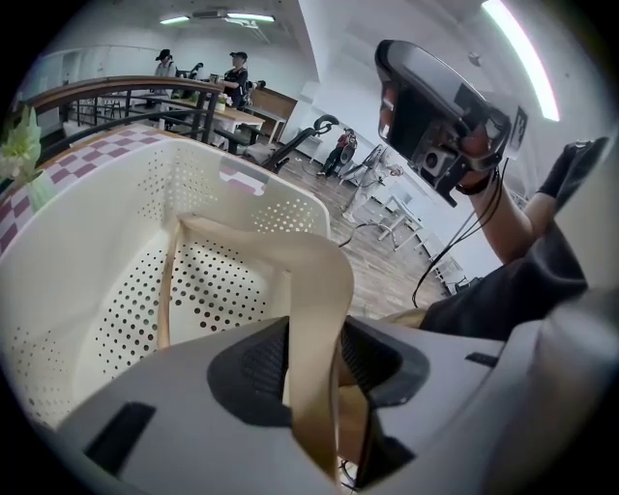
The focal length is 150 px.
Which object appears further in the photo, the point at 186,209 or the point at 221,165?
the point at 186,209

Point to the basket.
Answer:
(105, 192)

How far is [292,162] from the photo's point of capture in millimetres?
3176

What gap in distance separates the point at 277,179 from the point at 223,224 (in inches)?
4.78

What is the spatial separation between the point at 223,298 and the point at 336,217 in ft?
7.489

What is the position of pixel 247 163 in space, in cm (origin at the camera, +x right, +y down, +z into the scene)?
(-8.8, -11.2, 17.4)

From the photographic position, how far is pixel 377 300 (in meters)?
1.511

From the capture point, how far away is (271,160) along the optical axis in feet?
3.372

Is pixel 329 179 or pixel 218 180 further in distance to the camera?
pixel 329 179

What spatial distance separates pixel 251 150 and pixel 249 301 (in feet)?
4.022

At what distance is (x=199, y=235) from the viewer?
22.3cm

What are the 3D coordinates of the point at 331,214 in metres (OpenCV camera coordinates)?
(0.322, -0.519, 2.329)

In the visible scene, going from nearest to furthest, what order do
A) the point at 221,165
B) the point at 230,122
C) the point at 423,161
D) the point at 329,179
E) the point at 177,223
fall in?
the point at 423,161 → the point at 221,165 → the point at 177,223 → the point at 230,122 → the point at 329,179

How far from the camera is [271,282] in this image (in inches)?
9.56

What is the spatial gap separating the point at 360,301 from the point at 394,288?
0.771 meters

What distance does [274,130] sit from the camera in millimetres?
3138

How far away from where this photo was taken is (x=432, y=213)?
3.230 m

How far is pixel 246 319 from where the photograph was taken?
19.0cm
